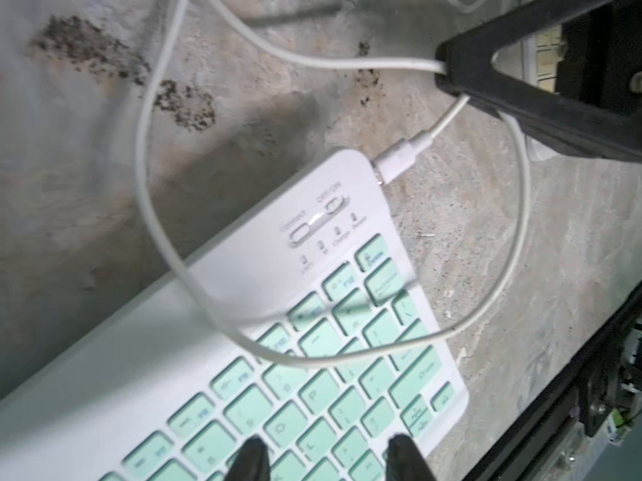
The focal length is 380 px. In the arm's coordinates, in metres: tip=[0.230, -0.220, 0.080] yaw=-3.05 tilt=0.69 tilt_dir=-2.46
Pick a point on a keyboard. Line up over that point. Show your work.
Keyboard: at (154, 374)
Going straight down, the gripper lands at: (236, 364)
Error right in the image ~ -0.028 m
Error up in the image ~ 0.003 m
Image right, in the arm's axes = (cos(yaw), sin(yaw)) = (cos(-3.05), sin(-3.05)) = (-0.996, -0.091)
Image up, in the arm's axes = (-sin(yaw), cos(yaw)) = (0.091, -0.996)
Move = error right * image right + error up * image up = -0.028 * (-0.996, -0.091) + 0.003 * (0.091, -0.996) = (0.028, 0.000) m
Target = tip + move = (0.230, -0.220) + (0.028, 0.000) = (0.258, -0.220) m
Distance to move = sqrt(0.028**2 + 0.000**2) = 0.028 m
Already lined up (within 0.02 m)? 0.028 >= 0.02, so no
